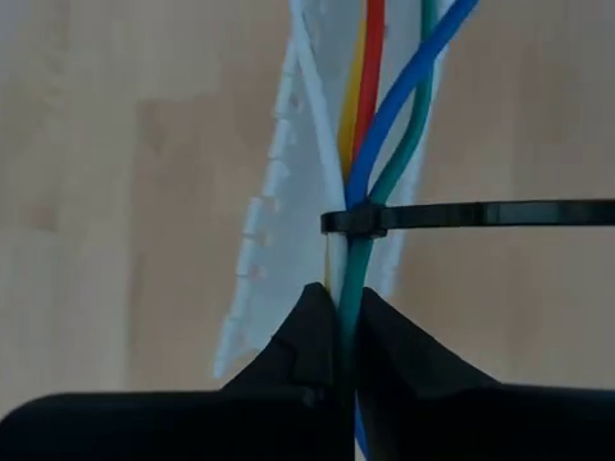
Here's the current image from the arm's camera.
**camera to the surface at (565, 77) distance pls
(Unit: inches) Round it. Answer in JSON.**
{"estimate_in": 7}

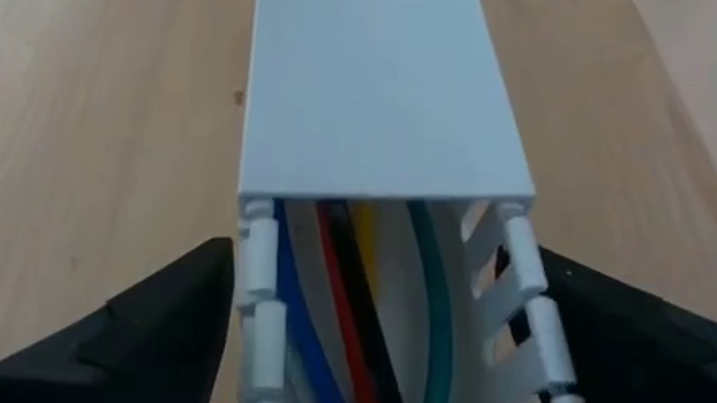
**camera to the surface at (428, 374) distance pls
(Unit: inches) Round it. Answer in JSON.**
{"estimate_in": 4}

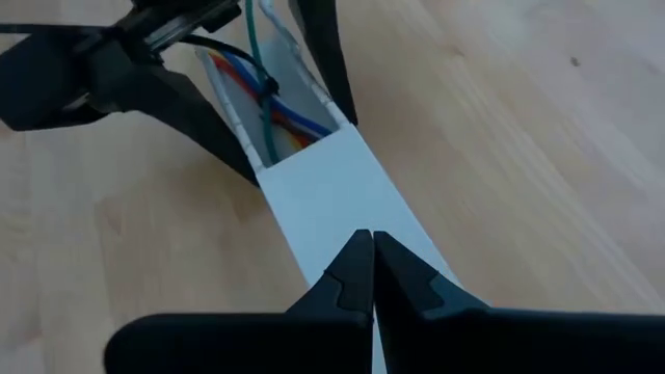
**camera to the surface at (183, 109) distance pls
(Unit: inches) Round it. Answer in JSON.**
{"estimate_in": 6}

